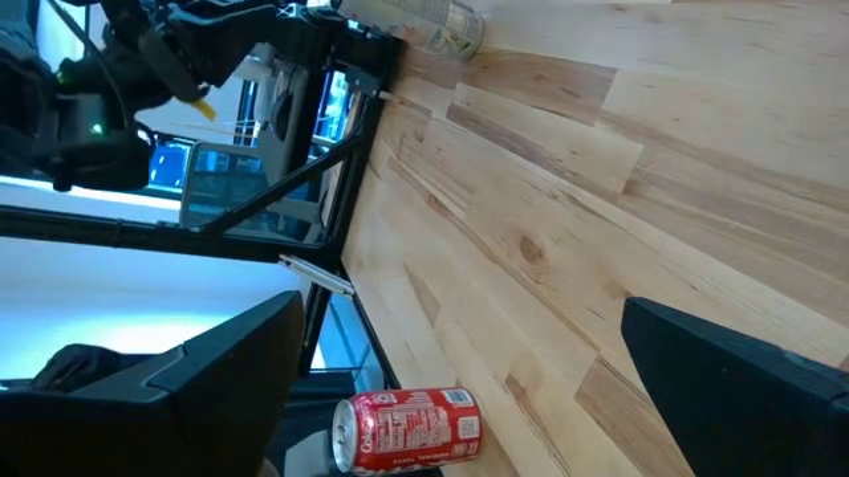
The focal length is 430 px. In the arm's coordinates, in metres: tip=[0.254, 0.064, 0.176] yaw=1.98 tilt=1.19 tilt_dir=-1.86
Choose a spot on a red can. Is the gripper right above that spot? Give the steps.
Red can: pixel (405, 431)
Spot straight below the gripper: (823, 334)
Gap right in the image: about -0.251 m
Gap up in the image: about -0.066 m
Image right, in the arm's axes = (cos(yaw), sin(yaw)) = (cos(1.98), sin(1.98)) = (-0.398, 0.917)
Image up, in the arm's axes = (-sin(yaw), cos(yaw)) = (-0.917, -0.398)
Move = gap right * image right + gap up * image up = -0.251 * (-0.398, 0.917) + (-0.066) * (-0.917, -0.398) = (0.160, -0.204) m
Goal = tip + move = (0.254, 0.064) + (0.160, -0.204) = (0.414, -0.140) m
Distance to move = sqrt(0.160^2 + (-0.204)^2) = 0.259 m
Lined up (within 0.02 m)? 0.259 >= 0.02, so no
